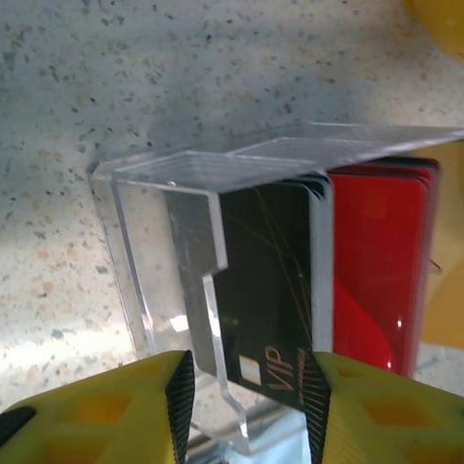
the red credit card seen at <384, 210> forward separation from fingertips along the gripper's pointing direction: 42 millimetres
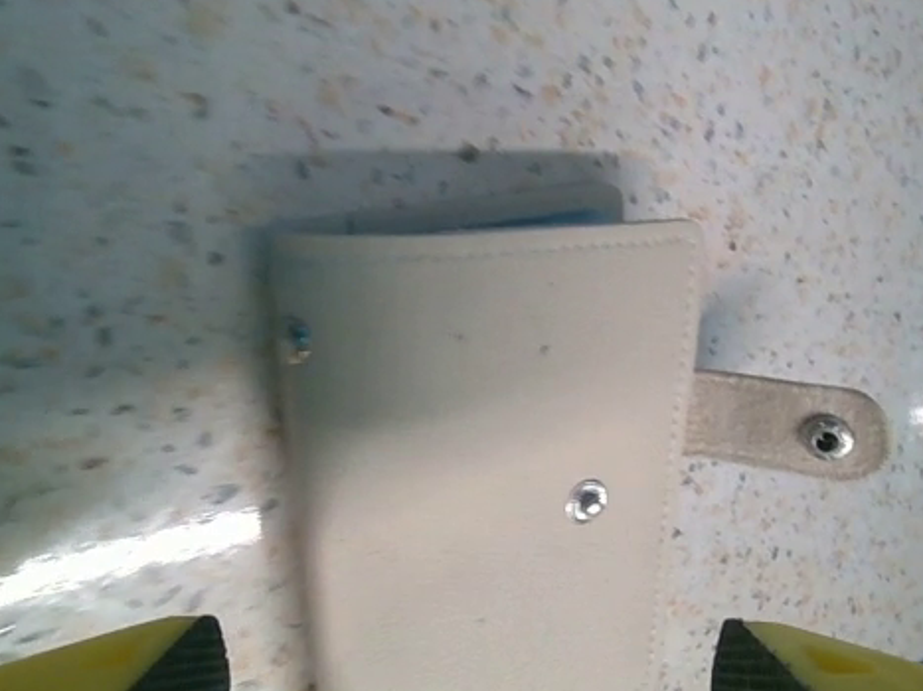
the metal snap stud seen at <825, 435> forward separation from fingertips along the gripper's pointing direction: 70 millimetres
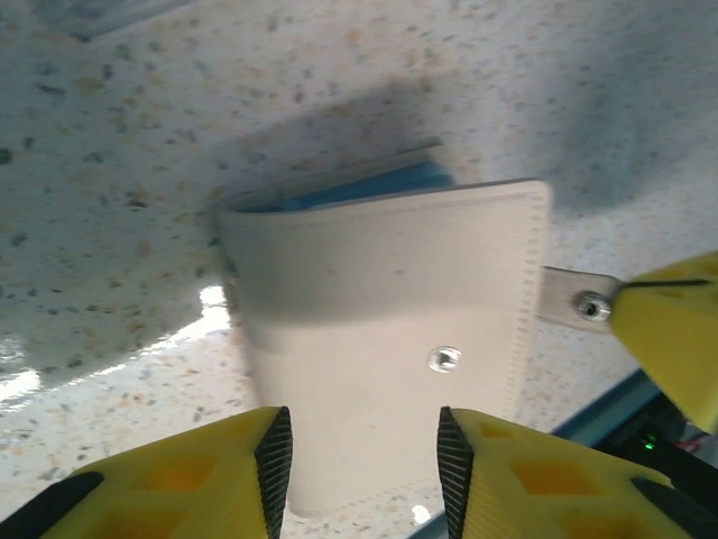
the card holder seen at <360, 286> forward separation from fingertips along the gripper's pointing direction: 26 millimetres
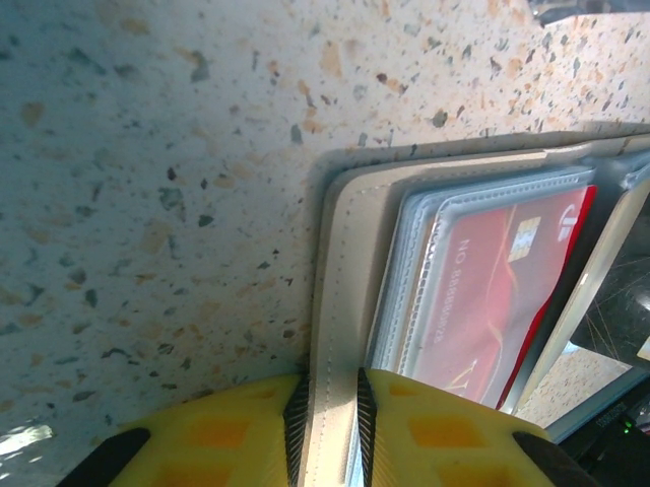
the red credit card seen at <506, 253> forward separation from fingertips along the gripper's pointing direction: 13 millimetres
